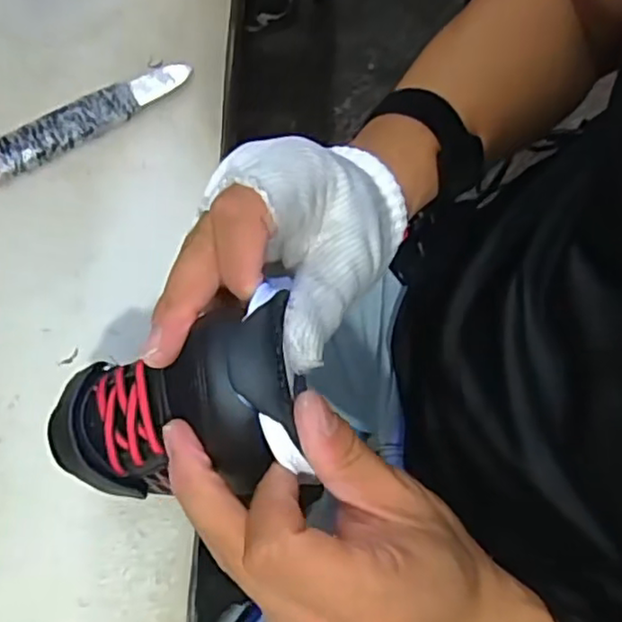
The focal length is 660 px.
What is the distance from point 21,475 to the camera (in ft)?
1.261

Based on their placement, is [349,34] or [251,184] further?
[349,34]

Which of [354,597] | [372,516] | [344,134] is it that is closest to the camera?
[354,597]

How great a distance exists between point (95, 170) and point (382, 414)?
0.990ft

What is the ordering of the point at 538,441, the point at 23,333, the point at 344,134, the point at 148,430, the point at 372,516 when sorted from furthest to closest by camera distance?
1. the point at 344,134
2. the point at 23,333
3. the point at 538,441
4. the point at 148,430
5. the point at 372,516

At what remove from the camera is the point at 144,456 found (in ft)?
0.924

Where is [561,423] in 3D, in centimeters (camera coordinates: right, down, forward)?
(12.4, 5.6, 33.0)

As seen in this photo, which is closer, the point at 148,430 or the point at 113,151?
the point at 148,430

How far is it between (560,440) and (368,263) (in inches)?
5.37

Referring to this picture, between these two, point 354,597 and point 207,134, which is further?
point 207,134

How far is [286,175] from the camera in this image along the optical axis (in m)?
0.263

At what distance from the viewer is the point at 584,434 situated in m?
0.314

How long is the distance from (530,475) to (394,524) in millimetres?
139

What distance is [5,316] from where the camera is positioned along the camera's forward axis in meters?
0.414

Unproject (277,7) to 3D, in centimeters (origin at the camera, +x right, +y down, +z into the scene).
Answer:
(-6.6, -58.6, 128.7)

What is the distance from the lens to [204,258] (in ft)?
0.878

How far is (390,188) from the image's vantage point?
1.072ft

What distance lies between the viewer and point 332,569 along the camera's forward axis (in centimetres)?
20.9

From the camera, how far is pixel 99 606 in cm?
36.8

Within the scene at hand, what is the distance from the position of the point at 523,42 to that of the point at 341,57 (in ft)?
3.394

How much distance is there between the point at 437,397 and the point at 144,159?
25.9 centimetres

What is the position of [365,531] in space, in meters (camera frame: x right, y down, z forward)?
(0.020, 0.082, 0.242)

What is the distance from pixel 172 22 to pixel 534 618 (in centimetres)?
45.2
